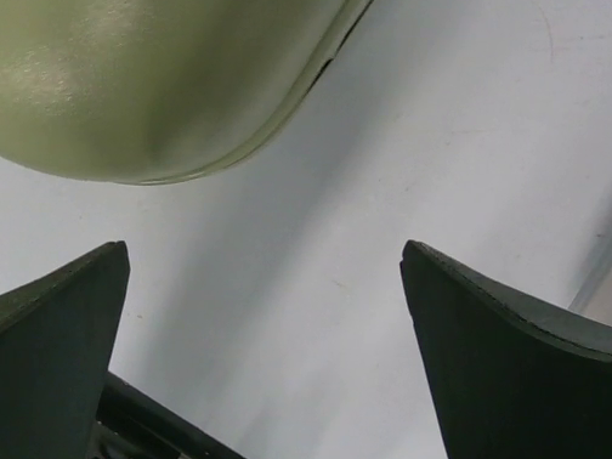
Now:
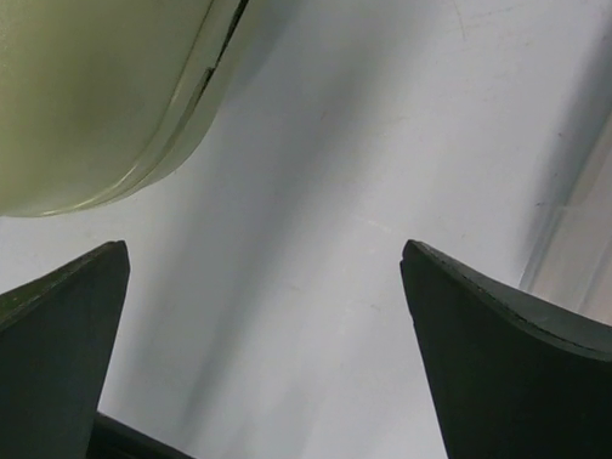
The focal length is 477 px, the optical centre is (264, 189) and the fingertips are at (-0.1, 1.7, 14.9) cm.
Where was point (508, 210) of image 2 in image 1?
[567, 236]
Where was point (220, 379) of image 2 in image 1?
[249, 363]
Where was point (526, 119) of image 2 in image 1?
[600, 150]
